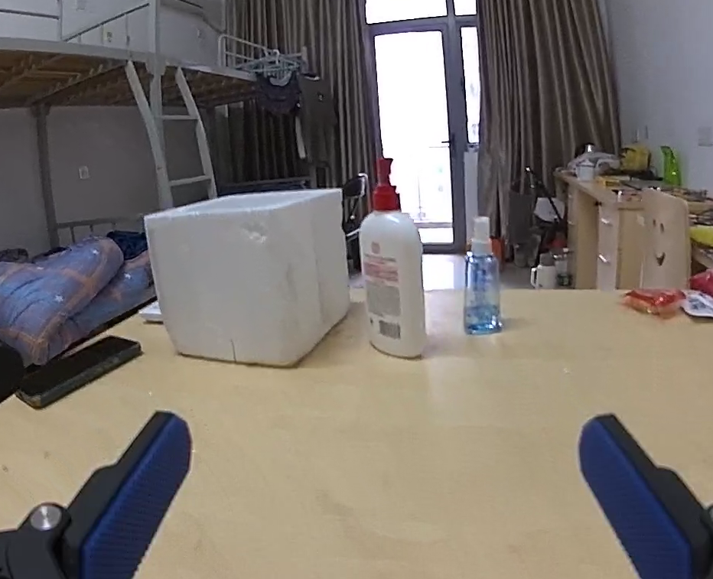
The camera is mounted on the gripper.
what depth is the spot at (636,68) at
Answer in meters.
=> 2.51 metres
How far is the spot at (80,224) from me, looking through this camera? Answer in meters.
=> 2.26 metres
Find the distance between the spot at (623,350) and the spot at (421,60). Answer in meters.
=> 3.83 metres
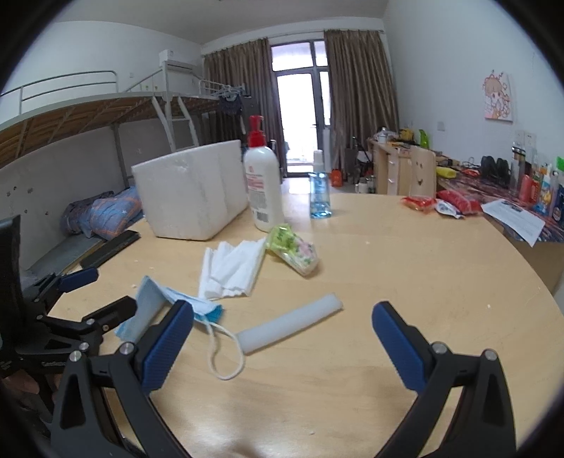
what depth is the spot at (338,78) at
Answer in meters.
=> 2.69 metres
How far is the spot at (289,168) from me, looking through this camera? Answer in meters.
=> 3.87 metres
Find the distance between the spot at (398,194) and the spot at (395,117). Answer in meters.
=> 2.21 metres
